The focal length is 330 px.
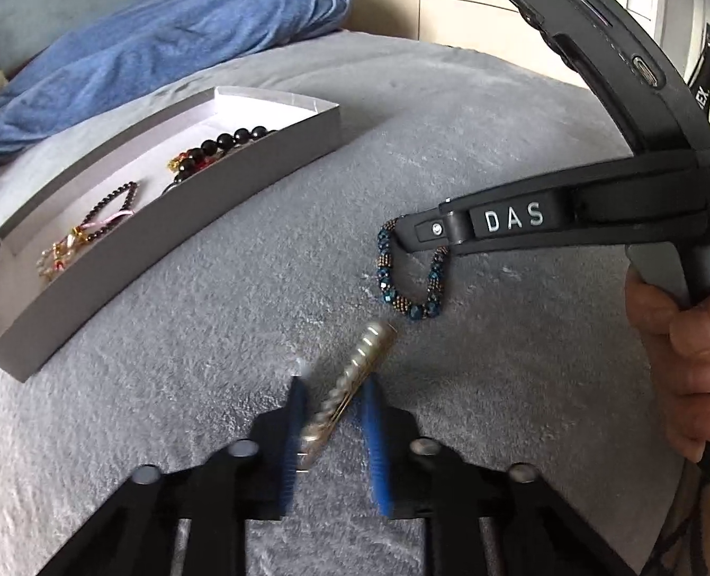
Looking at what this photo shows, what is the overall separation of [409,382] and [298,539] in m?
0.072

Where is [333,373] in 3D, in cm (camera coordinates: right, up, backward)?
(-0.8, -3.3, -12.4)

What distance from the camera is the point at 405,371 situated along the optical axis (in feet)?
0.408

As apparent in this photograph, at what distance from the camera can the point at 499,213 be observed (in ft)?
0.279

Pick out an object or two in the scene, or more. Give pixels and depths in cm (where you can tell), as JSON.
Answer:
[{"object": "pearl hair clip", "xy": [351, 374], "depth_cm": 11.8}, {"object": "blue blanket", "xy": [166, 26]}, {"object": "blue beaded bracelet", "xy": [407, 305]}, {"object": "grey tray", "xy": [160, 221], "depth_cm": 15.4}]

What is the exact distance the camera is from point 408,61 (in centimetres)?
51.0

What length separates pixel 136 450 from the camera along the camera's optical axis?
9.8 centimetres

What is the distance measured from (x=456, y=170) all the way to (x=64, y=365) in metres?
0.286

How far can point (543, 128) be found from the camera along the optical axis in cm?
30.9

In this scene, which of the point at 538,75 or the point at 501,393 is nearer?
the point at 501,393

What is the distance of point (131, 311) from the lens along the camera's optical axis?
14.3 centimetres

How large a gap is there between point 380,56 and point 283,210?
573mm

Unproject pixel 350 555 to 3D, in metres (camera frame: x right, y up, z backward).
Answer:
(0.000, -0.085, -0.079)

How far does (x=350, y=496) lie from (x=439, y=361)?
0.207 ft

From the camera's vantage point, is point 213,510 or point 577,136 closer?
point 213,510

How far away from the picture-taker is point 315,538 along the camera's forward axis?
83 millimetres

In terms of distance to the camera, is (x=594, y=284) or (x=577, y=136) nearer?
(x=594, y=284)

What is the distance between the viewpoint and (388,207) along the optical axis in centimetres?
19.3
